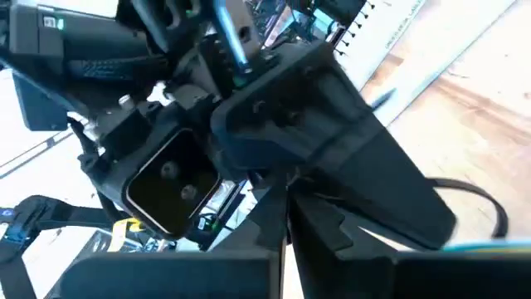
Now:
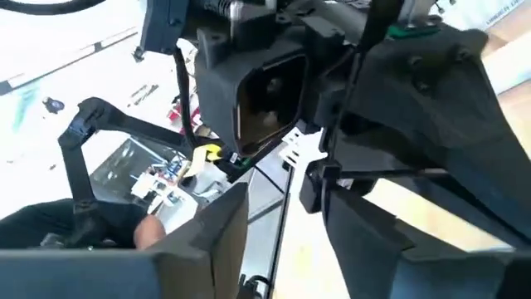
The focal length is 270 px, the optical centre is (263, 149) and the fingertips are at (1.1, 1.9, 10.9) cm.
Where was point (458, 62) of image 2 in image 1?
[311, 79]
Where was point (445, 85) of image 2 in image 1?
[313, 104]
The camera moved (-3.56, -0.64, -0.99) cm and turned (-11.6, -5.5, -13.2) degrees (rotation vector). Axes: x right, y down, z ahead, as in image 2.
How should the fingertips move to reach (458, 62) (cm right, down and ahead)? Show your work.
Match in image 1: (311, 79)
Lens distortion: small
Corrected for the turn = (311, 79) rotated by (11.6, 5.5, 13.2) degrees = (366, 32)
Parallax in x = 366 - 458 = -92 px
Pixels from centre = 366 - 263 = 103 px
Depth = (focal length * move right - pixels from centre * move ahead) / parallax = (270 * (-3.56) - 103 * (-0.99)) / (-92) = (-961.2 - (-101.97)) / (-92) = -859.23 / (-92) = 9.3 cm
Right of the camera = (x - centre x) * depth / focal length = (458 - 263) * 9.3 / 270 = 6.7 cm
Down from the camera = (y - centre y) * depth / focal length = (62 - 149) * 9.3 / 270 = -3.0 cm
Offset = (right, down, depth) - fingertips = (6.7, -3.0, 9.3) - (1.1, 1.9, 10.9) = (5.6, -4.9, -1.6) cm
Between the fingers? no
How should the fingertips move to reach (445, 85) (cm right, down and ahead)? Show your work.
Match in image 1: (313, 104)
Lens distortion: small
Corrected for the turn = (313, 104) rotated by (11.6, 5.5, 13.2) degrees = (360, 61)
Parallax in x = 360 - 445 = -85 px
Pixels from centre = 360 - 263 = 97 px
Depth = (focal length * move right - pixels from centre * move ahead) / parallax = (270 * (-3.56) - 97 * (-0.99)) / (-85) = (-961.2 - (-96.03)) / (-85) = -865.17 / (-85) = 10.2 cm
Right of the camera = (x - centre x) * depth / focal length = (445 - 263) * 10.2 / 270 = 6.9 cm
Down from the camera = (y - centre y) * depth / focal length = (85 - 149) * 10.2 / 270 = -2.4 cm
Offset = (right, down, depth) - fingertips = (6.9, -2.4, 10.2) - (1.1, 1.9, 10.9) = (5.8, -4.3, -0.7) cm
Between the fingers? no
